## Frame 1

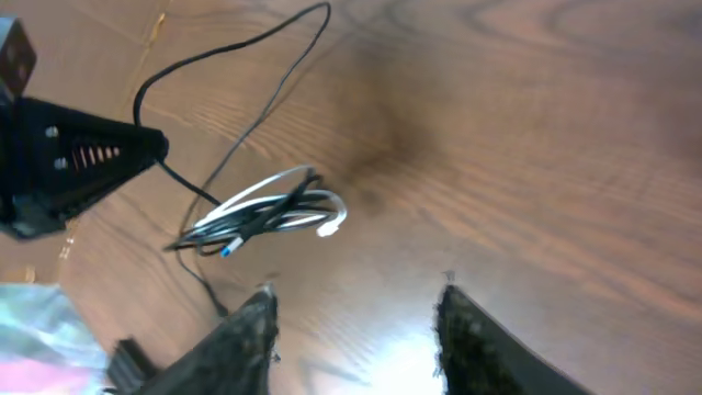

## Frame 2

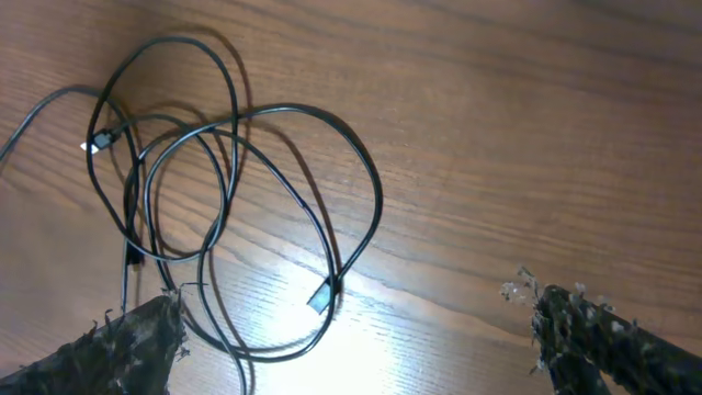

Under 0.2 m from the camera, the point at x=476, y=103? no
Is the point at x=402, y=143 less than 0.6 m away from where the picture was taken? yes
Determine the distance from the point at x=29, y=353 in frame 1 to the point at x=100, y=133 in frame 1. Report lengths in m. 0.951 m
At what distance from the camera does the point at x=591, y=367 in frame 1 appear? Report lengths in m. 0.290 m
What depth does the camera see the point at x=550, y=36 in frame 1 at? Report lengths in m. 0.362 m
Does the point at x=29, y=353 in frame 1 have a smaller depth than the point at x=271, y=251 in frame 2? no
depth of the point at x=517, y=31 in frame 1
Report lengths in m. 0.381 m
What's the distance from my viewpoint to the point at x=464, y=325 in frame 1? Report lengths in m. 0.076 m
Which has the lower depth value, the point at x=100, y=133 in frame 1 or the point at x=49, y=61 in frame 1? the point at x=100, y=133 in frame 1
